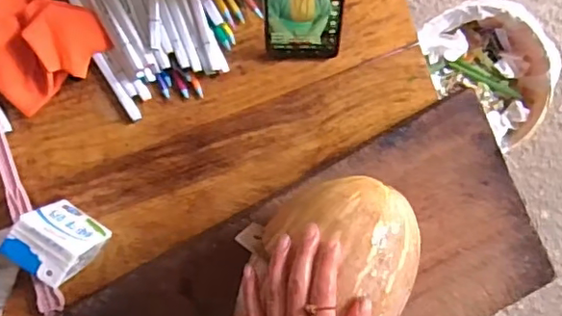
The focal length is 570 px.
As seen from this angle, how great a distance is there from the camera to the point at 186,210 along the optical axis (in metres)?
0.644

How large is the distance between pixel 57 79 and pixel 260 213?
25.7 centimetres

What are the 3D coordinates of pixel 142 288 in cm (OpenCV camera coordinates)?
(-14.7, 14.0, 61.8)

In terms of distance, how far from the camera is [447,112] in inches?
23.38

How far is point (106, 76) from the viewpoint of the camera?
62.4cm

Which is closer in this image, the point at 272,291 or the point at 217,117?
the point at 272,291

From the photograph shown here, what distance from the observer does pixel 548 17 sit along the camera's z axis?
1.193 m

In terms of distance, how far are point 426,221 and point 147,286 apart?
0.308 metres

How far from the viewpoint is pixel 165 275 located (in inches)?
24.30

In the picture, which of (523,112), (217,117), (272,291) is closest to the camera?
(272,291)

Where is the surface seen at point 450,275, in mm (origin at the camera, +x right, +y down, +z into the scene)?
(186, 128, 611)

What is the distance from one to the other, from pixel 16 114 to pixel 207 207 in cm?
22.8

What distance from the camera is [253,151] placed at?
0.635 metres

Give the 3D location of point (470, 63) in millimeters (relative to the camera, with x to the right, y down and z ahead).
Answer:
(323, -160, 964)

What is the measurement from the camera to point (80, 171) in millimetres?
642

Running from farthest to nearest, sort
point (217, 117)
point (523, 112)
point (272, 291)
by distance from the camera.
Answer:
1. point (523, 112)
2. point (217, 117)
3. point (272, 291)

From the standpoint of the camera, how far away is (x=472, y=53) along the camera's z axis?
963 mm

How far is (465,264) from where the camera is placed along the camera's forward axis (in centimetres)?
61.1

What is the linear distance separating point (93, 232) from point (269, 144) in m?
0.206

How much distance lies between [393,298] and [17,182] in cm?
41.8

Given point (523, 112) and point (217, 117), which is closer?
point (217, 117)

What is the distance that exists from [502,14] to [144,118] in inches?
23.95
